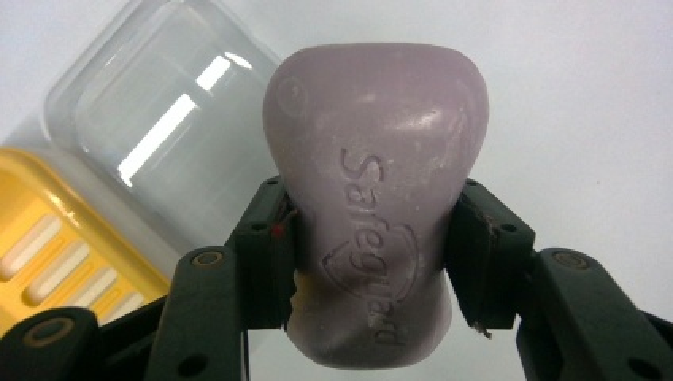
- How far is the yellow soap tray from where the picture was taken (inches)? Answer in JSON.
- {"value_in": 6.3}
- At what distance from the camera does the spot at pixel column 502, row 337 appear (inches)? Answer in JSON.
- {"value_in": 7.2}
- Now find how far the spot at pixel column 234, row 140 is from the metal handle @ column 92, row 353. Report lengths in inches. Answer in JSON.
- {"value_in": null}
- Please tell me the depth of the spot at pixel column 470, row 332 as seen from the camera. Report lengths in inches. Answer in JSON.
- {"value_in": 7.2}
